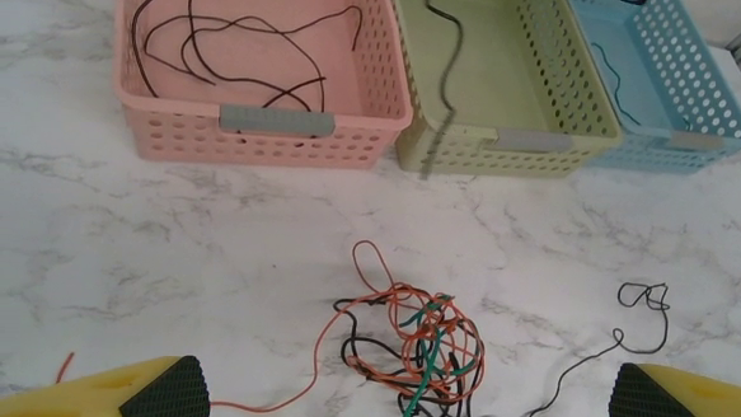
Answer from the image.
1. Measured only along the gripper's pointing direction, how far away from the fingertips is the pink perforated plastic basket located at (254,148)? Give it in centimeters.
roughly 30 cm
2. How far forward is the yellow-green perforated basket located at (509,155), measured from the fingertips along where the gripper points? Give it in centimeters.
roughly 37 cm
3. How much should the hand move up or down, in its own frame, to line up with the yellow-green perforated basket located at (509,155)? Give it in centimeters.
down: 9 cm
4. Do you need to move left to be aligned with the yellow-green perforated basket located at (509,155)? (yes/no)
no
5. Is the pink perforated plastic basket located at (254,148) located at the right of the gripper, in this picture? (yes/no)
no
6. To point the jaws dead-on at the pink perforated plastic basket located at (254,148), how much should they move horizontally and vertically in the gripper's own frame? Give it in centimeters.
left: 12 cm, then down: 6 cm
